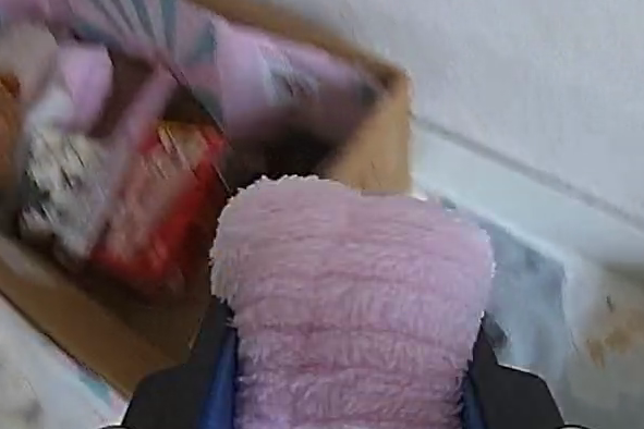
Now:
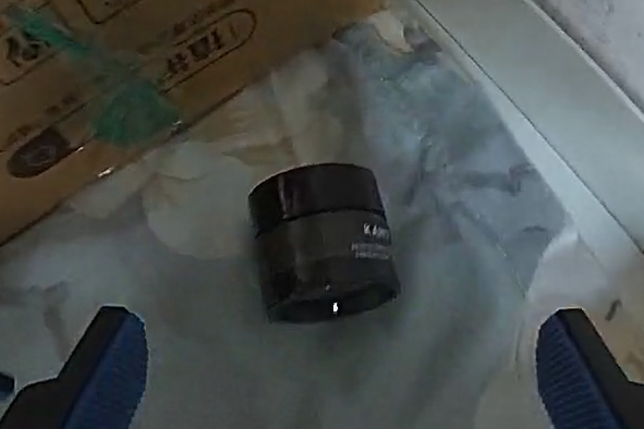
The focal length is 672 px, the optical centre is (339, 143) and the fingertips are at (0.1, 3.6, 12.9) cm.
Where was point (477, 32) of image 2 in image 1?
[461, 184]
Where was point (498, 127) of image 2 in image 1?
[506, 235]
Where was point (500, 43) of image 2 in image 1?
[475, 184]
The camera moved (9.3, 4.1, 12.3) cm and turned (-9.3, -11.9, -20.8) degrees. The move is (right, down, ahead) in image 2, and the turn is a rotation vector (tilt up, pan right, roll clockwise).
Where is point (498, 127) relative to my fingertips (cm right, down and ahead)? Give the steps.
Same point in image 1: (506, 235)
Lens distortion: small
Corrected for the turn = (506, 235) rotated by (9.3, 11.9, 20.8) degrees = (630, 212)
Parallax in x = 630 - 498 = 132 px
Pixels from centre = 630 - 339 = 291 px
Depth = (focal length * move right - pixels from centre * move ahead) / parallax = (672 * 9.3 - 291 * 12.3) / 132 = (6249.6 - 3579.3) / 132 = 2670.3 / 132 = 20.2 cm
Right of the camera = (x - centre x) * depth / focal length = (498 - 339) * 20.2 / 672 = 4.8 cm
Down from the camera = (y - centre y) * depth / focal length = (127 - 143) * 20.2 / 672 = -0.5 cm
From the fingertips = (right, down, depth) - fingertips = (4.8, -0.5, 20.2) - (0.1, 3.6, 12.9) = (4.7, -4.1, 7.3) cm
Between the fingers? no
